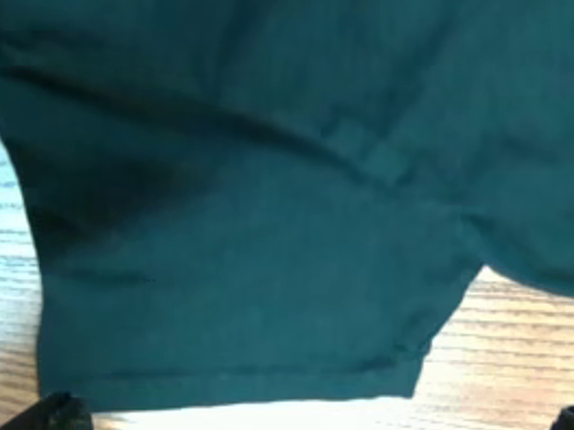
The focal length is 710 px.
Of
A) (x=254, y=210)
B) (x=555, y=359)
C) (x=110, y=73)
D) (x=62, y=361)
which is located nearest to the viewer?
(x=110, y=73)

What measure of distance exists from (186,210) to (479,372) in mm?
152

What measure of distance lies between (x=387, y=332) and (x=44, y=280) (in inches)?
5.35

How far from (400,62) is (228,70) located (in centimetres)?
5.8

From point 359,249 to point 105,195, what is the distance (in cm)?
9.6

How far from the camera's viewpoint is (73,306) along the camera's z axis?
0.898 ft

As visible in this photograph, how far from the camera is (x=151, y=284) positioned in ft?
0.89

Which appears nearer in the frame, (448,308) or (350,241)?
(350,241)

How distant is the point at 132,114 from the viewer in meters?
0.24

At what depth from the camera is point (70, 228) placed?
0.845 feet

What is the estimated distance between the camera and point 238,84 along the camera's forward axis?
0.24 m

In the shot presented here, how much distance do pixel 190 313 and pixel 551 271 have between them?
0.15 metres

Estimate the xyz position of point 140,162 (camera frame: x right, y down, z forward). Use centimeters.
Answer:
(-5.0, -1.8, 24.7)

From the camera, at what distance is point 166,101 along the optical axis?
23.6 cm

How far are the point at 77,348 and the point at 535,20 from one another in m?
0.21

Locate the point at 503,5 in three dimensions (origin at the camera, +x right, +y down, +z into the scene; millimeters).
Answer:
(72, -70, 229)

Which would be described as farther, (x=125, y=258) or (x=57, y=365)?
(x=57, y=365)

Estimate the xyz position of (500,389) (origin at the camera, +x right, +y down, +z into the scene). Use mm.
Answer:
(97, 79, 321)

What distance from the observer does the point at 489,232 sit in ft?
0.90

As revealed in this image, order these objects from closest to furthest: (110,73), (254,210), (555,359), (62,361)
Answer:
(110,73) → (254,210) → (62,361) → (555,359)

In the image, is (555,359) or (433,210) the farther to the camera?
(555,359)

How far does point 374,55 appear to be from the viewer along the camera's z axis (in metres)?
0.23

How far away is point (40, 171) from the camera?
245mm
